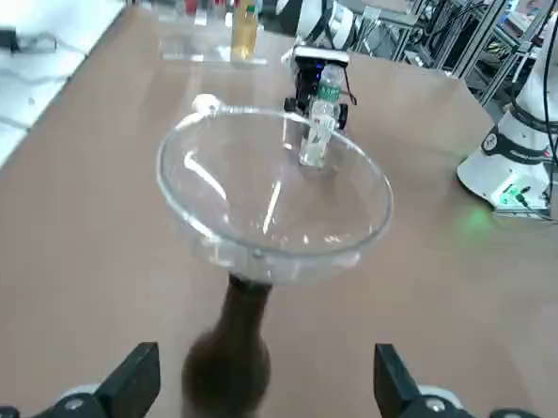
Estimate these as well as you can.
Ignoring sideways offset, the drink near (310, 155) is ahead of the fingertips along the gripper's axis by 8.8cm.
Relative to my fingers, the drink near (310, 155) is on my right.
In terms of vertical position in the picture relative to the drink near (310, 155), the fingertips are further down.
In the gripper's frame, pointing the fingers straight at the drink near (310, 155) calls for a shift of 2.1cm to the right and 8.8cm up.
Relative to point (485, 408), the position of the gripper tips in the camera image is higher.
